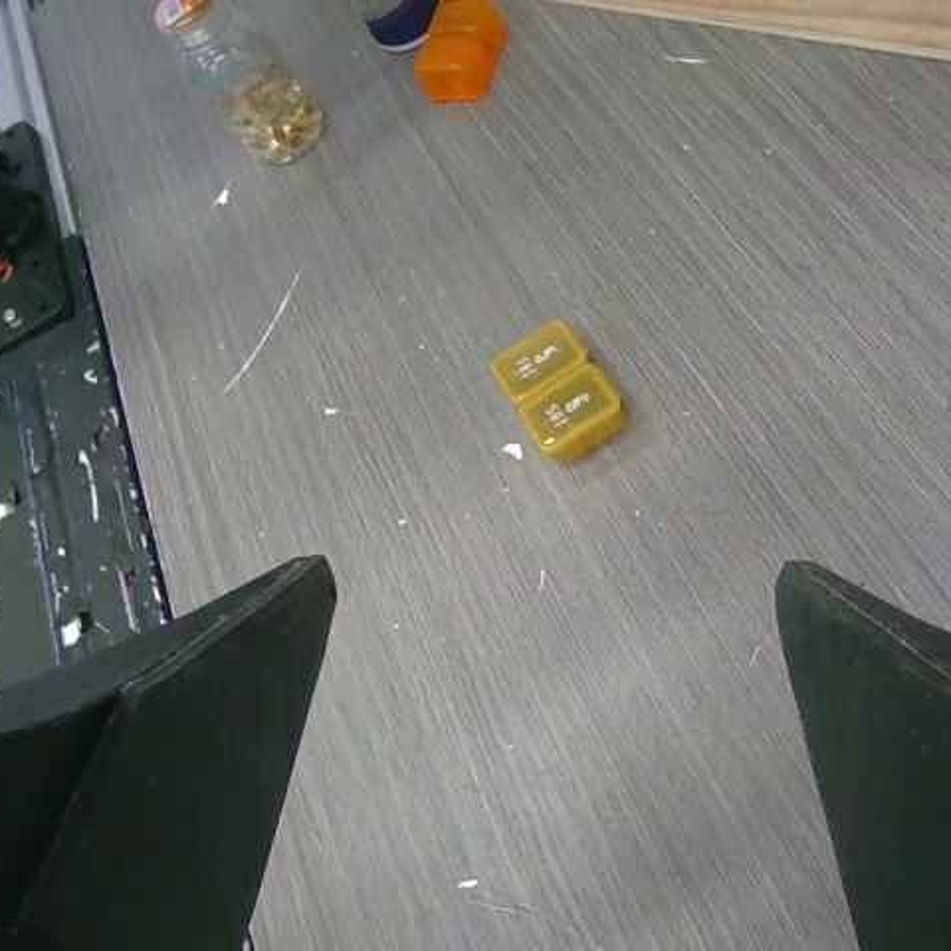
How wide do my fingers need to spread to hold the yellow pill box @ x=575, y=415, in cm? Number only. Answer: 4.1
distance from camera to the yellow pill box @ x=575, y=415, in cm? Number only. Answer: 33.7
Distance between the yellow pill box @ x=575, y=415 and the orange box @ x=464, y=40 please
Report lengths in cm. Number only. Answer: 25.8
